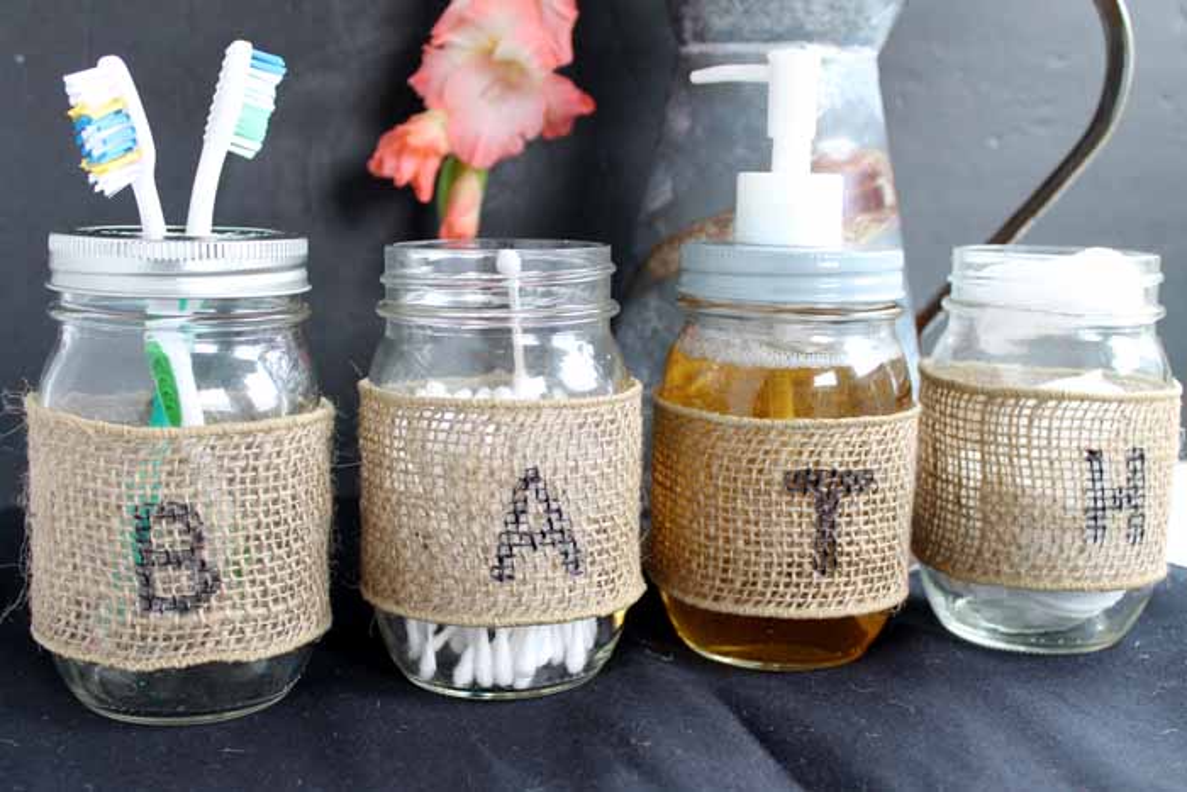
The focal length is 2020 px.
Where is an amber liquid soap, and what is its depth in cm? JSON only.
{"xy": [782, 402], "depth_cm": 59.8}
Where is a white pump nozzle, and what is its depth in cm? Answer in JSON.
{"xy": [791, 156], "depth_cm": 60.7}
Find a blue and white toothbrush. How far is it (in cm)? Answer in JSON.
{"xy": [117, 170], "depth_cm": 55.0}
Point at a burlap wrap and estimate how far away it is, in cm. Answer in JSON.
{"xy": [178, 538], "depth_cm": 55.0}
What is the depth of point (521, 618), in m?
0.571
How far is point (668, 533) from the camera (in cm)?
62.3
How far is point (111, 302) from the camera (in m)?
0.557
